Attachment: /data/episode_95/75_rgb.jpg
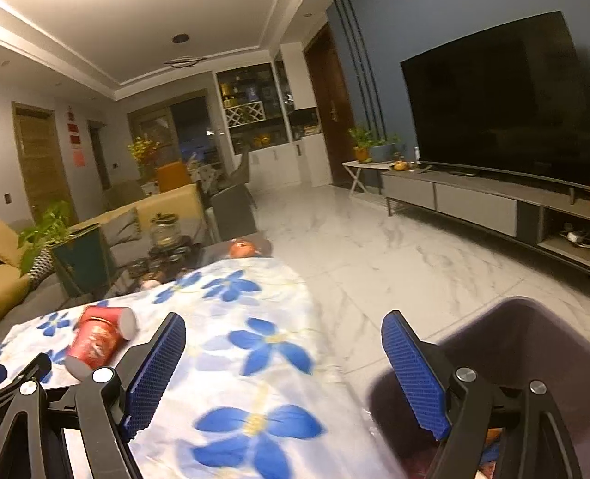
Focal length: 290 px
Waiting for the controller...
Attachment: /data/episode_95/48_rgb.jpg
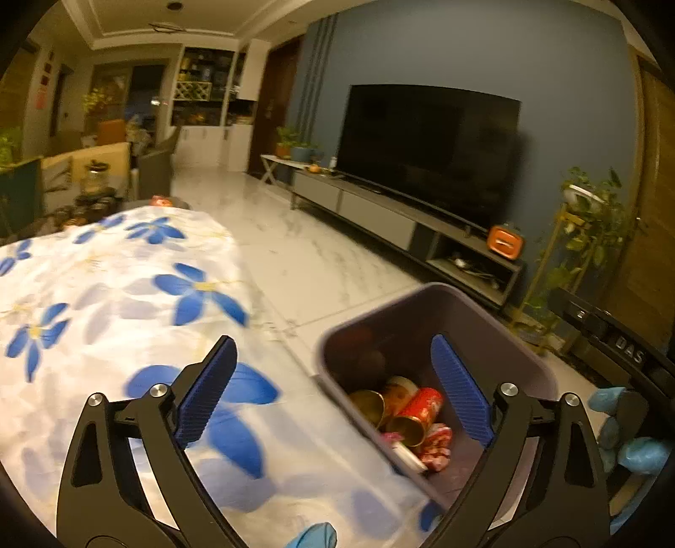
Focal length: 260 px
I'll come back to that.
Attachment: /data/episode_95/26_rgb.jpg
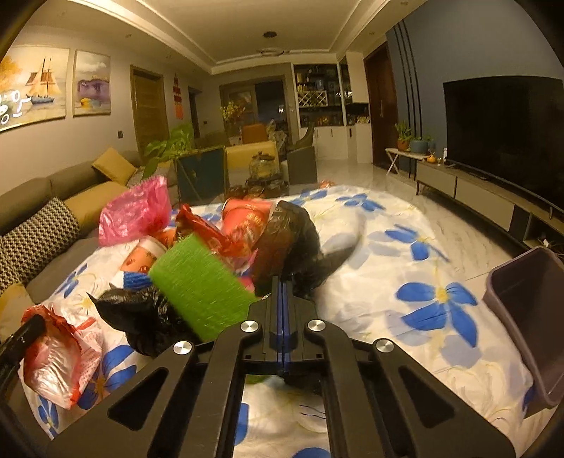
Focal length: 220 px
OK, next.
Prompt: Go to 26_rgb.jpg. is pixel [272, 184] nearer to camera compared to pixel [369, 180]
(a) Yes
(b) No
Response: a

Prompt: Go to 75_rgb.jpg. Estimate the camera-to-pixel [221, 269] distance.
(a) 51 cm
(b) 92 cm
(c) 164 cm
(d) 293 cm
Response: a

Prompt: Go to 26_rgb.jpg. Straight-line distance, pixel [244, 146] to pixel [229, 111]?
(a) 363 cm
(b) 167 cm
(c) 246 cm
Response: b

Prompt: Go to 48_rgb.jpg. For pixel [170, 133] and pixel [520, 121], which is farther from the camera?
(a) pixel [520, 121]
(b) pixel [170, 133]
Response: b

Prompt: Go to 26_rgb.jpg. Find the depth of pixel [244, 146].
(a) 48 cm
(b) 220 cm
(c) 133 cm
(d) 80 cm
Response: b

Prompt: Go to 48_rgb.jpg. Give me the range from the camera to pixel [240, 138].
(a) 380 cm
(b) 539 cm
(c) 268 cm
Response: a

